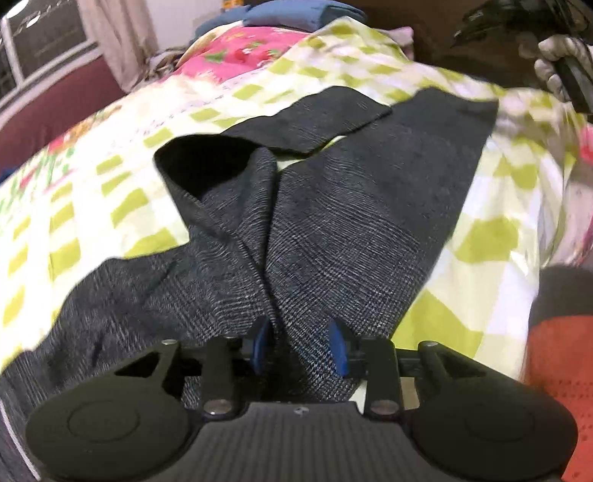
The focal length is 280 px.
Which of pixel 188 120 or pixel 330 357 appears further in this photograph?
pixel 188 120

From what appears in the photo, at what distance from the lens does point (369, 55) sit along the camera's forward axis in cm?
56.0

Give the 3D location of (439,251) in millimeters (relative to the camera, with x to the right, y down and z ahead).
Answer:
(110, 7, 199)

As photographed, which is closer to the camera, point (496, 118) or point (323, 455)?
point (323, 455)

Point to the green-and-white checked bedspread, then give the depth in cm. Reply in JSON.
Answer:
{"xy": [488, 237], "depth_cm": 19.7}

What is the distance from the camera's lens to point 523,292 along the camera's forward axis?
5.81 inches

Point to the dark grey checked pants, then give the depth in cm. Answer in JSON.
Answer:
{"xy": [336, 222], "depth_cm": 22.4}

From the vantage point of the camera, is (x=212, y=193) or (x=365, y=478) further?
(x=212, y=193)

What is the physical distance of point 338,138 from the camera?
1.094ft

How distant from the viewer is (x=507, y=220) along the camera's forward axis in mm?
190

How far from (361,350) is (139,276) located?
0.180 metres

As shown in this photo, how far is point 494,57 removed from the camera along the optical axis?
48.9cm

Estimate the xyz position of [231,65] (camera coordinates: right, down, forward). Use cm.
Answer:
(-17.9, -48.6, 66.1)

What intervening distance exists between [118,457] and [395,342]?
0.497ft

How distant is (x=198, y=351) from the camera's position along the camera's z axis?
0.303 ft

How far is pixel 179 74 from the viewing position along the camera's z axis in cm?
76.6

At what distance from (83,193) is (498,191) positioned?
56.5 cm

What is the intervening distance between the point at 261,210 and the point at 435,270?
0.474 ft

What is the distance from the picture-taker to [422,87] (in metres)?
0.437
